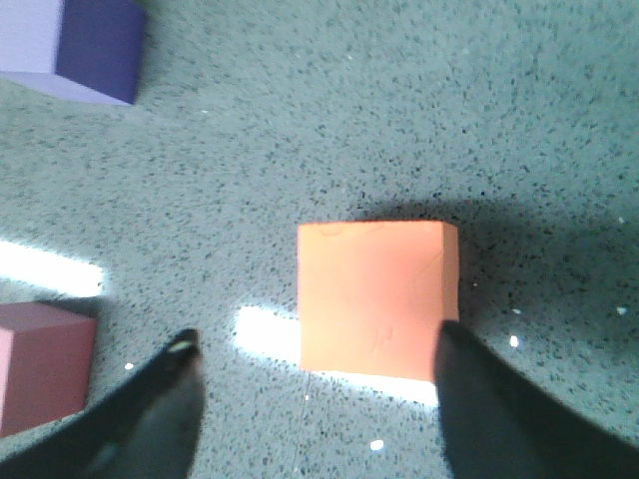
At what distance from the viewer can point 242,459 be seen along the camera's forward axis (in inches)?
10.79

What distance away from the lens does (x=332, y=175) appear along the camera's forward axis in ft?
0.87

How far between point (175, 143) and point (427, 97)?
6.01 inches

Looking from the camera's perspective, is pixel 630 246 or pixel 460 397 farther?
pixel 630 246

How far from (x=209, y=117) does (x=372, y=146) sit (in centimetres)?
10.3

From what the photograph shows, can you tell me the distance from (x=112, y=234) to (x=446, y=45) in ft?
0.74

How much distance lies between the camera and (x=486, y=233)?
9.27 inches

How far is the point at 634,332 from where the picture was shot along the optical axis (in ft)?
0.69

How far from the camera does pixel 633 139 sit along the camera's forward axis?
21.6 cm

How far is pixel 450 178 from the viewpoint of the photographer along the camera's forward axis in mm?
243

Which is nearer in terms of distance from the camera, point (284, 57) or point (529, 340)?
point (529, 340)

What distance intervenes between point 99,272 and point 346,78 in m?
0.20

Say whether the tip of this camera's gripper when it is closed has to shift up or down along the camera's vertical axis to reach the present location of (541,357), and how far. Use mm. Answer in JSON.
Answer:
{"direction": "down", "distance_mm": 27}

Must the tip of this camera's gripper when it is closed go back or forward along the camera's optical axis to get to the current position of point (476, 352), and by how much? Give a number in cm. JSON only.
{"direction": "back", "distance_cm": 2.0}

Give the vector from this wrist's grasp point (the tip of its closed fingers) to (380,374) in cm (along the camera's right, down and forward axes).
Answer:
(2.2, 2.5, 7.4)

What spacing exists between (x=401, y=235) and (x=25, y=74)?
225 millimetres

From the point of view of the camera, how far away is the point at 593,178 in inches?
8.69

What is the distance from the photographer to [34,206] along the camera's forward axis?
0.34 m

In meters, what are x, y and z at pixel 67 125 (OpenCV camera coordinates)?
(-0.167, -0.069, 0.333)

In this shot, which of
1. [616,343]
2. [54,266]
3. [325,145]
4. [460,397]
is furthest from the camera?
[54,266]

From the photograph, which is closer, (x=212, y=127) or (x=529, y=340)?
(x=529, y=340)

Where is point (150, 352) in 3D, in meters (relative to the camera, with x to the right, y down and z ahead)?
(-0.100, 0.076, 0.299)

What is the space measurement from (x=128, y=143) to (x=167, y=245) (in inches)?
2.85

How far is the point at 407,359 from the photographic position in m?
0.19

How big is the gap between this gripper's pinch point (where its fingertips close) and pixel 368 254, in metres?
0.08

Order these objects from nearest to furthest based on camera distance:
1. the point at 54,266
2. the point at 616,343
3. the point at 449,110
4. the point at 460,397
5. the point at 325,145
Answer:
the point at 460,397, the point at 616,343, the point at 449,110, the point at 325,145, the point at 54,266

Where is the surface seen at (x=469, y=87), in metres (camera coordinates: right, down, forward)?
(0.075, -0.069, 0.242)
